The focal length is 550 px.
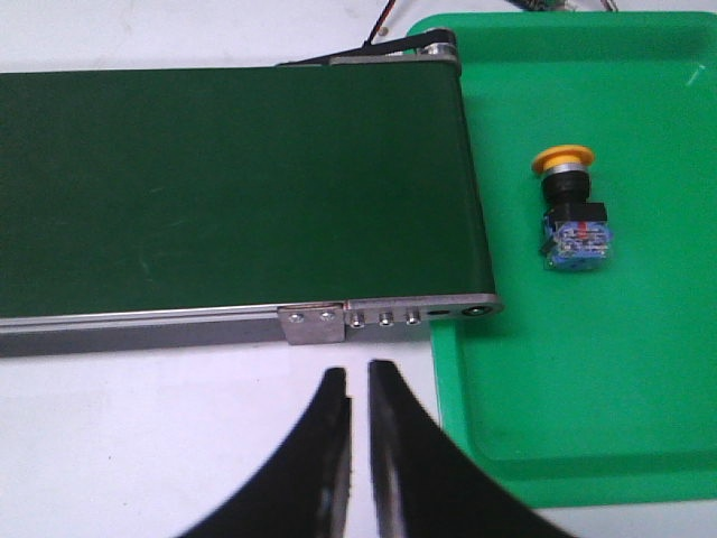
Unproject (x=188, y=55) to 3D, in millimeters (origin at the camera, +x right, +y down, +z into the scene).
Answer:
(-123, -148, 411)

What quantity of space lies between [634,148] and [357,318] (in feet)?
0.82

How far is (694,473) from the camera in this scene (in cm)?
28.4

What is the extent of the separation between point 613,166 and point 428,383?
201 millimetres

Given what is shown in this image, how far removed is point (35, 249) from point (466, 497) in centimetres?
27.1

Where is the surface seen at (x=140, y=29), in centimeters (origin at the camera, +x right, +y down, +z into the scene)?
(-16.2, -17.0, 42.0)

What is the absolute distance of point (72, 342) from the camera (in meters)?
0.29

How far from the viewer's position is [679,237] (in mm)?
363

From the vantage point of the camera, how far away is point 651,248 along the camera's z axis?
0.36 metres

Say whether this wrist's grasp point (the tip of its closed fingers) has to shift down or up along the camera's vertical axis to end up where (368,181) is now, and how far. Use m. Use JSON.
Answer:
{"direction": "up", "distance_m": 0.072}

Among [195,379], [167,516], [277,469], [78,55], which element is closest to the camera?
[277,469]

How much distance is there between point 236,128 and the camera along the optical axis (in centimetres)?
30.8

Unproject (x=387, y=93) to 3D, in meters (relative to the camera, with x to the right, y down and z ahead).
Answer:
(0.019, -0.094, 0.321)

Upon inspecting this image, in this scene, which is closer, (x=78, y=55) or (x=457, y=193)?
(x=457, y=193)

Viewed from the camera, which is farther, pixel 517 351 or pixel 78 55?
pixel 78 55

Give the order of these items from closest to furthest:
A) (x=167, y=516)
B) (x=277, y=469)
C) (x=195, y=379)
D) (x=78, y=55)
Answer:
(x=277, y=469), (x=167, y=516), (x=195, y=379), (x=78, y=55)

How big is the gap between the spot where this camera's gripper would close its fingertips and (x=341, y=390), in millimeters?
20

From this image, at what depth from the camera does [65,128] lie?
30.3 centimetres

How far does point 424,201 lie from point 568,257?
0.328ft

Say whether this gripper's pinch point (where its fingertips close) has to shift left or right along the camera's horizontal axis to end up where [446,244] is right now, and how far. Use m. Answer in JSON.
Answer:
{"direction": "right", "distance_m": 0.044}

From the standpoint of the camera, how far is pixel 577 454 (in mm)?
307

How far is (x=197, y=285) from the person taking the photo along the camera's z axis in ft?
0.89

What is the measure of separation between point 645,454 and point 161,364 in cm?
27.7

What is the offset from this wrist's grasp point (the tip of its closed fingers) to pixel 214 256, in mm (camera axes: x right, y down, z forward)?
(-74, -32, 161)

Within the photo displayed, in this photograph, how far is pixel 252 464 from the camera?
0.30 m

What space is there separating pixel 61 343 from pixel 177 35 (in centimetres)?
24.7

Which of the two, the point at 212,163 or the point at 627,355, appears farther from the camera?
the point at 627,355
